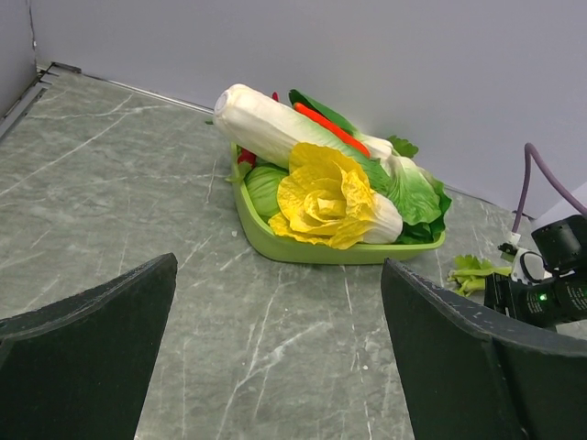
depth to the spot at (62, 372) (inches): 3.0
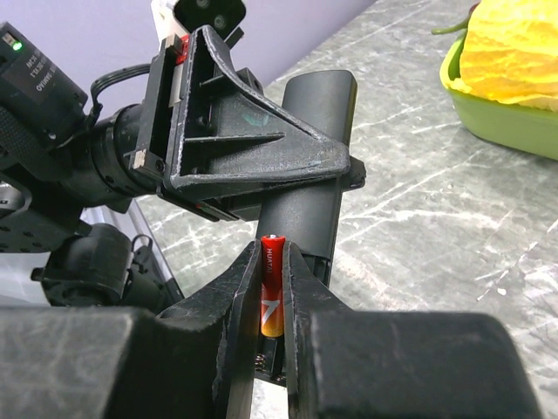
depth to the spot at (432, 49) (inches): 21.1
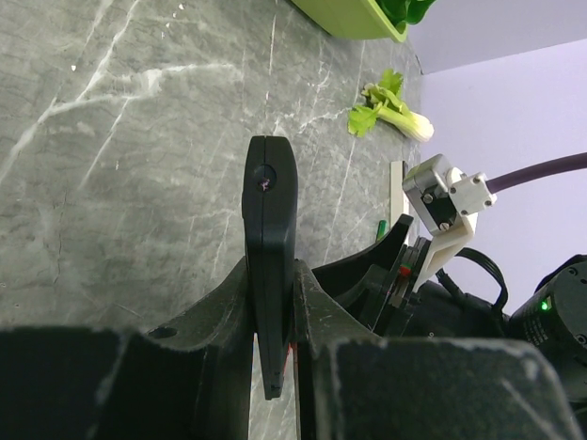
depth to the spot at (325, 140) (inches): 16.3
